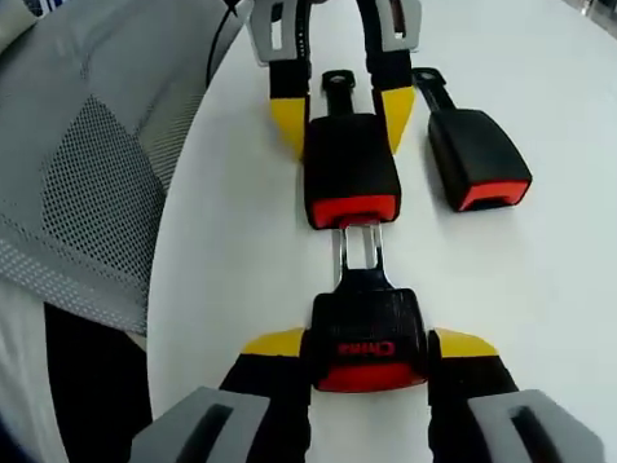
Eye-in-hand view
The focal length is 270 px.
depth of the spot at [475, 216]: 151 mm
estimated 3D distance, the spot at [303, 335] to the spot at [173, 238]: 120 mm
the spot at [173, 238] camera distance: 175 mm
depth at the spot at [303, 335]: 106 mm
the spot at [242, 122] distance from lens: 221 mm
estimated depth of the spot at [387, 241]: 153 mm
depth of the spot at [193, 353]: 139 mm
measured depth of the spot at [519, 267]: 131 mm
